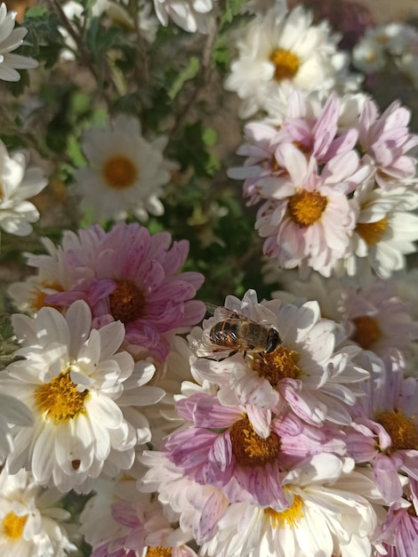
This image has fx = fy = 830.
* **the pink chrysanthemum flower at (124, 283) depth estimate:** 229mm
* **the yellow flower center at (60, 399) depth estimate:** 212mm
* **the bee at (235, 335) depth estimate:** 201mm
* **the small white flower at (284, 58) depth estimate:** 326mm
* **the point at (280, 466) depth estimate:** 202mm
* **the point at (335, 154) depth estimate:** 239mm
